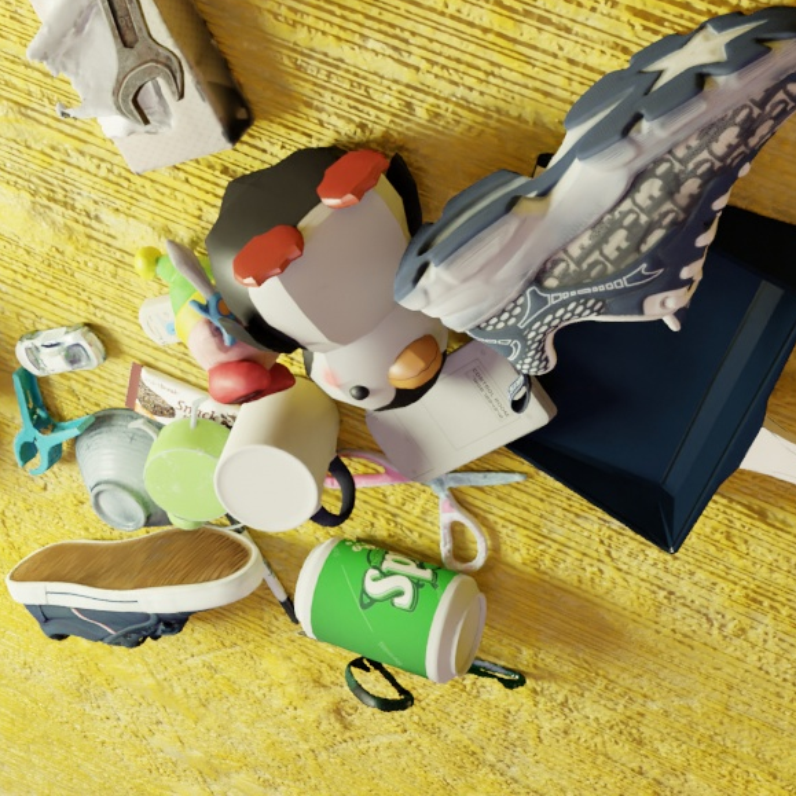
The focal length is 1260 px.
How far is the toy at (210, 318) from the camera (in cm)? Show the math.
Opposite edges: (137, 252), (257, 400)
Actual span across the line of sight ≈ 13.5 cm
Span in pixels = √((257 − 137)² + (400 − 252)²) = 191 px
Depth = focal length × actual span / span in pixels = 1260 × 13.5 / 191 = 89.1 cm
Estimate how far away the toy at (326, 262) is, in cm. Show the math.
Opposite edges: (363, 148), (364, 410)
Actual span across the line of sight ≈ 17.6 cm
Span in pixels = √((364 − 363)² + (410 − 148)²) = 262 px
Depth = focal length × actual span / span in pixels = 1260 × 17.6 / 262 = 84.6 cm
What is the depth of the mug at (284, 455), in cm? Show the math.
Opposite edges: (296, 379), (295, 528)
Actual span across the line of sight ≈ 11.4 cm
Span in pixels = √((296 − 295)² + (528 − 379)²) = 149 px
Depth = focal length × actual span / span in pixels = 1260 × 11.4 / 149 = 96.4 cm
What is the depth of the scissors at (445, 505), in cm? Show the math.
Opposite edges: (339, 453), (523, 480)
Actual span across the line of sight ≈ 14.8 cm
Span in pixels = √((523 − 339)² + (480 − 453)²) = 186 px
Depth = focal length × actual span / span in pixels = 1260 × 14.8 / 186 = 100.3 cm
